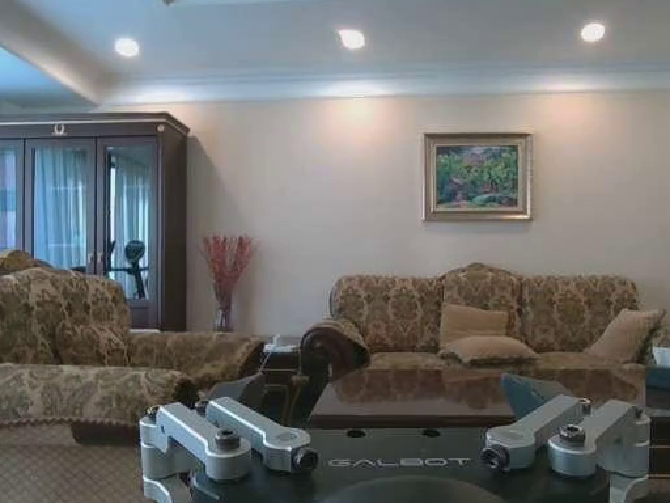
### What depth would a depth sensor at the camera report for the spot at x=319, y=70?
~13.0 feet

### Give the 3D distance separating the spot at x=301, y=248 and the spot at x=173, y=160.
~3.7 feet

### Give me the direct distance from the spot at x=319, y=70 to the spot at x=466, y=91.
~3.7 feet

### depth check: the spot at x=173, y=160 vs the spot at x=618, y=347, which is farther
The spot at x=173, y=160

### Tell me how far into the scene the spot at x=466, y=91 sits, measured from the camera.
~12.6 feet

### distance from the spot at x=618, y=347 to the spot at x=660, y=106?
~6.3 feet

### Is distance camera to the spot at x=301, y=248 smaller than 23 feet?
Yes

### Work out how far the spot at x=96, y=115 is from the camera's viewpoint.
~11.9 feet

